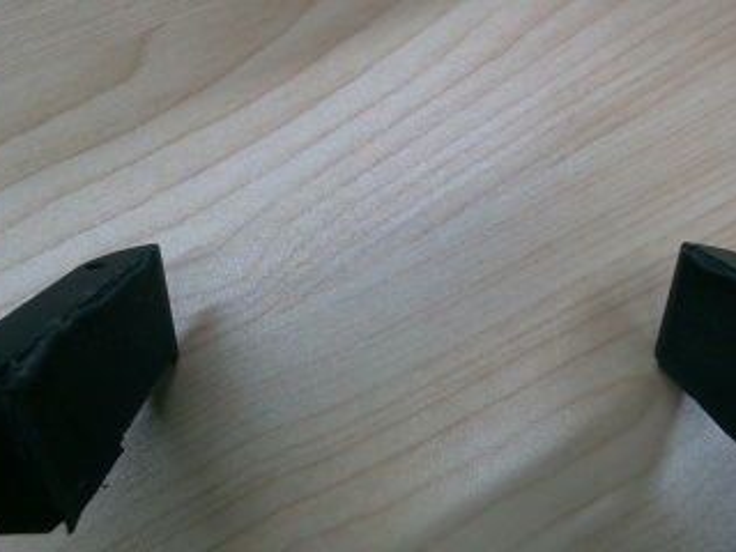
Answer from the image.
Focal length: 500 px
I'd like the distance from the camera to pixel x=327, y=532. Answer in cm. around 8.7 cm
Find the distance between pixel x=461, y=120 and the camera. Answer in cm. around 12.0 cm
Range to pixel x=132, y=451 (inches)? around 3.7 in
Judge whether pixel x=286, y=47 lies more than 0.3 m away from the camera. no
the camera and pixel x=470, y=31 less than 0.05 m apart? no
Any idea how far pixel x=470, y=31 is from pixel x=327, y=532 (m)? around 0.122 m
